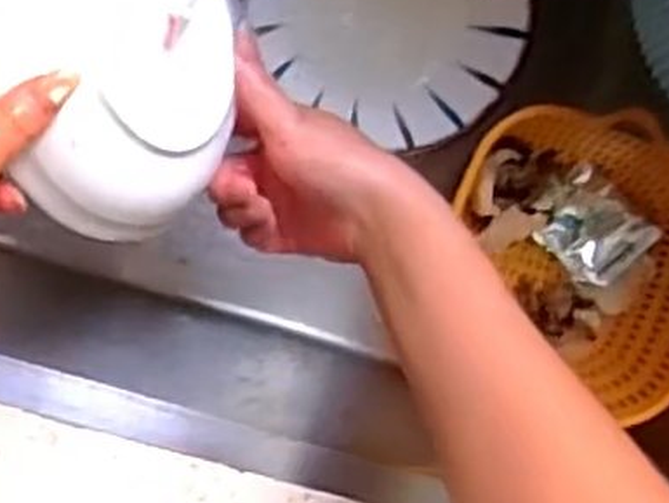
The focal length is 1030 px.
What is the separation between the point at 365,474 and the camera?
1.910 ft

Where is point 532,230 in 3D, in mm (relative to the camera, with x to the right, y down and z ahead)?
(141, -16, 759)

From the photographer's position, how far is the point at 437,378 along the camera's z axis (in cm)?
48.0

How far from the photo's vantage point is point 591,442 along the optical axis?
1.423 feet

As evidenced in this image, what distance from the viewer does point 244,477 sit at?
1.814 ft

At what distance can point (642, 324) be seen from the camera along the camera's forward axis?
0.769m

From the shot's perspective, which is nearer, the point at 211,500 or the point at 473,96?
the point at 211,500

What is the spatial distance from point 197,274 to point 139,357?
0.104 metres

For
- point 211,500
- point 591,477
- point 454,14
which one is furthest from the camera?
point 454,14

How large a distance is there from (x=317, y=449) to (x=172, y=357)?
12.3 cm

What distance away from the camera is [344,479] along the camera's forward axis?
580 mm

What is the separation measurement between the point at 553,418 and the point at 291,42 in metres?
0.341

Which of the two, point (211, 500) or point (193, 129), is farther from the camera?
point (211, 500)

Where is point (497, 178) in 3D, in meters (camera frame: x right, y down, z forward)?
(0.117, -0.054, 0.758)

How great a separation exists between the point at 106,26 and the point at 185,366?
24.5 centimetres

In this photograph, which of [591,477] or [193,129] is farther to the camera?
[193,129]

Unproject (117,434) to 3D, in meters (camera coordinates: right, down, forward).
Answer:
(-0.112, 0.093, 0.535)

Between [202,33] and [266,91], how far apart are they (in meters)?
0.046

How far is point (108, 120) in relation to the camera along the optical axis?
1.465 ft

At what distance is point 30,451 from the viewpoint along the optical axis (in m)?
0.526

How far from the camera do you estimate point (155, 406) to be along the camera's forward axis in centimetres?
53.5

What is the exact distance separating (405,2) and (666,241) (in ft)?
0.851

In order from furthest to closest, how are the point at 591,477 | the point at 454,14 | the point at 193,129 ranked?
the point at 454,14
the point at 193,129
the point at 591,477
